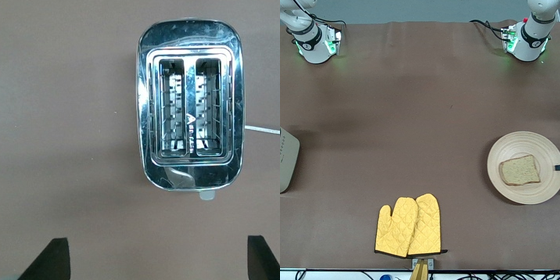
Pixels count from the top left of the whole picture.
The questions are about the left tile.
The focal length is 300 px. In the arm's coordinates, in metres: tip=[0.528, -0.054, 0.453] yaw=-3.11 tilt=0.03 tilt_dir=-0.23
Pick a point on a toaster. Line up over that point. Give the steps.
Toaster: pixel (190, 116)
Going straight down, the gripper lands at: (175, 151)
Offset right in the image ≈ 0.022 m
Offset up in the image ≈ 0.053 m
Image right, in the arm's axes = (cos(yaw), sin(yaw)) = (cos(-3.11), sin(-3.11)) = (-1.000, -0.032)
Image up, in the arm's axes = (-sin(yaw), cos(yaw)) = (0.032, -1.000)
Move = offset right · image right + offset up · image up = 0.022 · (-1.000, -0.032) + 0.053 · (0.032, -1.000) = (-0.020, -0.054) m
Goal = tip + move = (0.528, -0.054) + (-0.020, -0.054) = (0.508, -0.108) m
Distance to move = √((-0.020)² + (-0.054)²) = 0.058 m
Lined up before moving (within 0.02 m)? 0.058 ≥ 0.02, so no
